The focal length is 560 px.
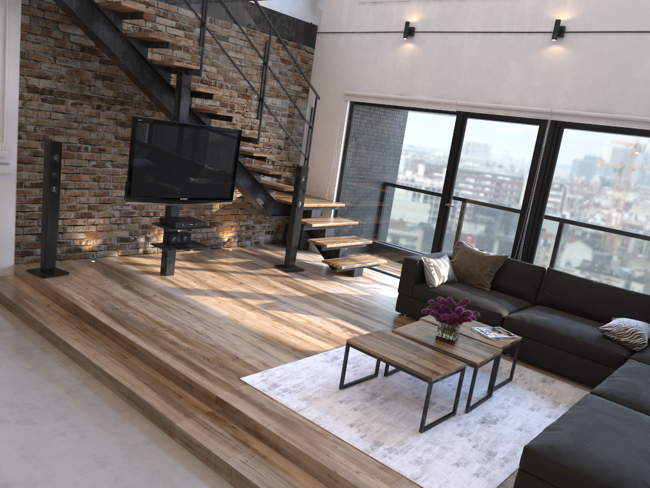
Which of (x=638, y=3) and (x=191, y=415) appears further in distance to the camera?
(x=638, y=3)

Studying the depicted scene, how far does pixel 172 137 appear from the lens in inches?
201

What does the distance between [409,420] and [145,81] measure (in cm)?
392

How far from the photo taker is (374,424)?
330cm

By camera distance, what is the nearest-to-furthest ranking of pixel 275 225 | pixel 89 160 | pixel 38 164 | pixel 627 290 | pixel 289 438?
pixel 289 438
pixel 627 290
pixel 38 164
pixel 89 160
pixel 275 225

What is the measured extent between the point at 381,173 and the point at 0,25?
4.21 m

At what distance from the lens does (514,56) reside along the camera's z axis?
18.9 feet

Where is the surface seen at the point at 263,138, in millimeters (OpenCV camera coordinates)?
(-791, -1461, 7194)

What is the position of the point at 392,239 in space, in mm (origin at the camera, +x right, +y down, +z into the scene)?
(836, -166, 6960)

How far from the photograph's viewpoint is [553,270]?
17.1 feet

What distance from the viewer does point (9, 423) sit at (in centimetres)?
315

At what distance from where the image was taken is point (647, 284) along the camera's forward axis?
5.18 meters

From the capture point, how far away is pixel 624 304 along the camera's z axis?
15.6ft

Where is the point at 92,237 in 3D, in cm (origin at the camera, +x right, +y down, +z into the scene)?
(-240, -15, 580)

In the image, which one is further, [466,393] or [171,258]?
[171,258]

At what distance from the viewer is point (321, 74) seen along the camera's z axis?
744 centimetres

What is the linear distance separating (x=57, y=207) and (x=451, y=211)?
13.4 feet

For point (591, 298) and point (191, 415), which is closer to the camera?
point (191, 415)

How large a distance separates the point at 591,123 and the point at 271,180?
12.8ft

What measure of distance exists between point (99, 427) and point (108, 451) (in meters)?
0.25

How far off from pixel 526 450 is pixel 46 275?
427 cm

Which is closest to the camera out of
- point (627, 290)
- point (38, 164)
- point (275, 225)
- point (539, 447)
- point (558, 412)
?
point (539, 447)

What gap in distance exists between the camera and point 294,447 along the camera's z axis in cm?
297
